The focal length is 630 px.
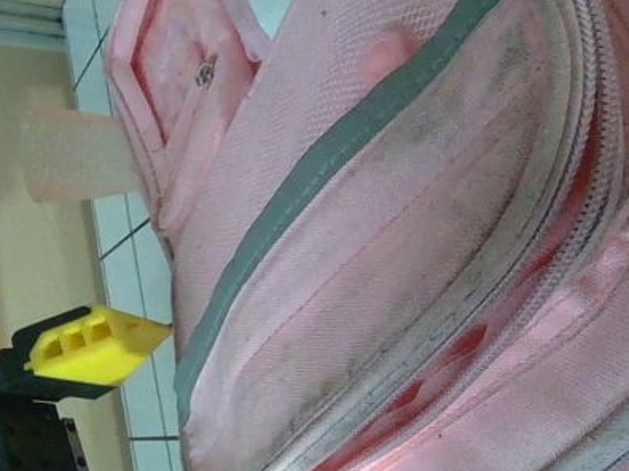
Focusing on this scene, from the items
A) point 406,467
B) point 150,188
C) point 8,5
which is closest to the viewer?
point 406,467

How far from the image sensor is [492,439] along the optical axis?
0.167m

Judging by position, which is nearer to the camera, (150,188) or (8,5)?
(150,188)

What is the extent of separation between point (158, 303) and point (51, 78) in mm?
401

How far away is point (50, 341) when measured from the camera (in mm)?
296

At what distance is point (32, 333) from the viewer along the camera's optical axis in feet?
0.988

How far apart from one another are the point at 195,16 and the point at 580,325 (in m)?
0.241

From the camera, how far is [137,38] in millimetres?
368

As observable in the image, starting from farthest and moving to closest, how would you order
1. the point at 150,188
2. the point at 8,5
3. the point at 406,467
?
the point at 8,5 > the point at 150,188 > the point at 406,467

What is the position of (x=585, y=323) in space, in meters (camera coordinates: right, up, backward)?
(0.068, -0.022, -0.153)

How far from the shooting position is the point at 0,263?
728 millimetres

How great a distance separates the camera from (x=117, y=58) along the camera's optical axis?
38.4cm

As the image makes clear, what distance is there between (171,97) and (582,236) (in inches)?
10.35

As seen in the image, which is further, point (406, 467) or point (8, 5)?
point (8, 5)

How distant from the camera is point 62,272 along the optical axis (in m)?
0.758

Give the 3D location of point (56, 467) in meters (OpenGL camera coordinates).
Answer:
(-0.123, -0.111, -0.294)

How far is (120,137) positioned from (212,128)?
0.266m

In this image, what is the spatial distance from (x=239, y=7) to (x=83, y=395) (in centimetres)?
20.7

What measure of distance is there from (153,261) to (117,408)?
21.7 centimetres

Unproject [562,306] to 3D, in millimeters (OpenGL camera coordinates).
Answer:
(61, -17, -152)

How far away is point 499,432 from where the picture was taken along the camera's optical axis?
16.6cm

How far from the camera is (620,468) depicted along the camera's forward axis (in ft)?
0.510
